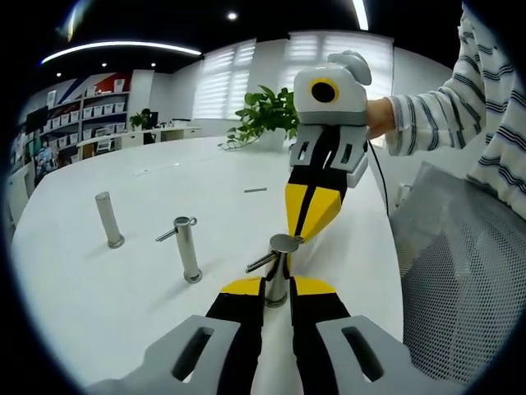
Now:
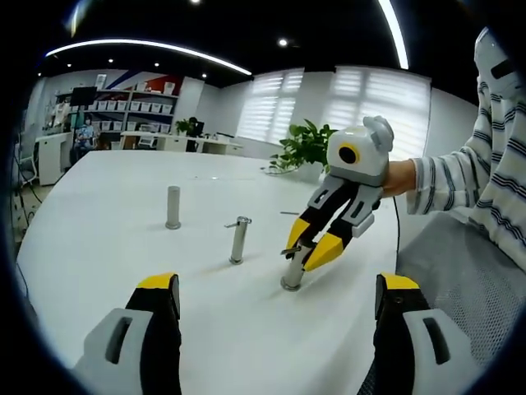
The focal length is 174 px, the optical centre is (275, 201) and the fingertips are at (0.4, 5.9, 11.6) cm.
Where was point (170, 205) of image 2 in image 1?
[103, 217]
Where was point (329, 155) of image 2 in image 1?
[299, 99]
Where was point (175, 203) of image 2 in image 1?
[108, 214]
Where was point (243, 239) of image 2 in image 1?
[190, 246]
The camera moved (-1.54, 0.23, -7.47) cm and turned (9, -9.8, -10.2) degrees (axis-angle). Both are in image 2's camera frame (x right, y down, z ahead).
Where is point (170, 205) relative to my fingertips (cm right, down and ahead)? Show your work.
Match in image 1: (103, 217)
Lens distortion: too large to triangulate
Depth by eye ≈ 22.6 cm
Right of the camera ≈ -15.6 cm
Down from the camera ≈ 0.6 cm
From the fingertips = (right, down, depth) − fingertips = (-15.6, 0.6, 22.6) − (0.4, 5.9, 11.6) = (-16.0, -5.3, 11.0) cm
Between the fingers? no
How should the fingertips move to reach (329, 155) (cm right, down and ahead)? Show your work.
Match in image 1: (299, 99)
Lens distortion: too large to triangulate
Depth by eye ≈ 20.7 cm
Right of the camera ≈ 6.8 cm
Down from the camera ≈ -5.8 cm
From the fingertips = (right, down, depth) − fingertips = (6.8, -5.8, 20.7) − (0.4, 5.9, 11.6) = (6.4, -11.7, 9.1) cm
Between the fingers? no
